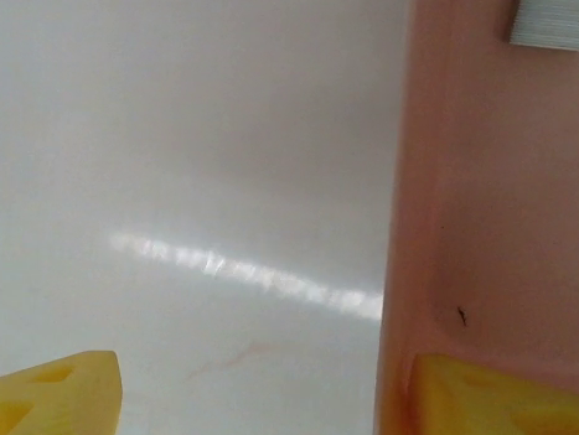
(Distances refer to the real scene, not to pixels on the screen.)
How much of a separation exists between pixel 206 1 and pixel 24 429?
86mm

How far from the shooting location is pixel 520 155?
0.097 metres

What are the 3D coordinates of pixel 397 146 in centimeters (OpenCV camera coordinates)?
(2.3, -1.5, 10.5)

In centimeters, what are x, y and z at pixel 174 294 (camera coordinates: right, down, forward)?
(-3.3, 2.2, 13.7)

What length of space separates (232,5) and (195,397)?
114 mm

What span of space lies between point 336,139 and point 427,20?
1.18 inches

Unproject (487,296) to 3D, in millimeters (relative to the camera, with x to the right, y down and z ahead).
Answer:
(43, 17, 109)

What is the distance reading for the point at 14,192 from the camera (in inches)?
5.41

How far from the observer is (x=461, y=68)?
0.307 feet

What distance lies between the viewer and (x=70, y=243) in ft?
0.458

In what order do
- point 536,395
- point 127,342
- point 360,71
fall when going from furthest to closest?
point 127,342 → point 360,71 → point 536,395

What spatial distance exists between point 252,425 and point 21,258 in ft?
0.290

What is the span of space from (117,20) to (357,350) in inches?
3.97

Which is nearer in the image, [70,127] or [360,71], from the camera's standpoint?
[360,71]

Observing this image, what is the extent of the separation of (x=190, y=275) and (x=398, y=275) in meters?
0.057

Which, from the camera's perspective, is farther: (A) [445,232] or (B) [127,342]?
(B) [127,342]

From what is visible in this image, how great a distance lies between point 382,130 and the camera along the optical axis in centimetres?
10.5

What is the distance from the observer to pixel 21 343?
0.164m

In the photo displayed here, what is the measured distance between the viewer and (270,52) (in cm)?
10.3

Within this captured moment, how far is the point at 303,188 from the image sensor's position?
0.376 ft

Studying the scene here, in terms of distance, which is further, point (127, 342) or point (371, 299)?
point (127, 342)

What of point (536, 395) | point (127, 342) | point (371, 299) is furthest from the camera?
point (127, 342)

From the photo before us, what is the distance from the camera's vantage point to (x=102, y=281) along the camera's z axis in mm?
142
